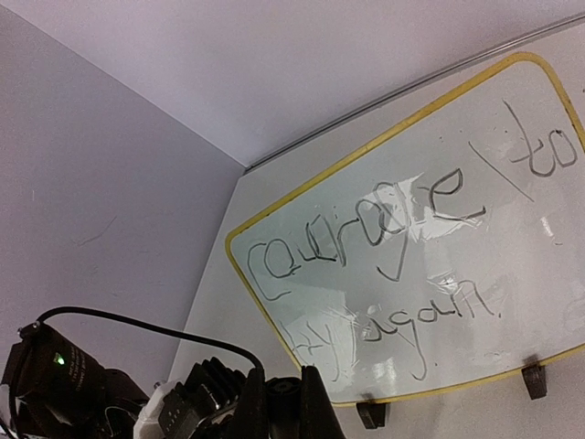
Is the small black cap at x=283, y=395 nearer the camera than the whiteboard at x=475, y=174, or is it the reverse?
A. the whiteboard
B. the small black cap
B. the small black cap

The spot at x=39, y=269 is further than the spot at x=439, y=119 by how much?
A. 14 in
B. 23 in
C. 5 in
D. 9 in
A. 14 in

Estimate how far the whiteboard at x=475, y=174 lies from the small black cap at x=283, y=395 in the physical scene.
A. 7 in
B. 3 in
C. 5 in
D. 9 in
A. 7 in

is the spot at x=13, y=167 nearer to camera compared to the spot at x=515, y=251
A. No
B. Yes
A. No

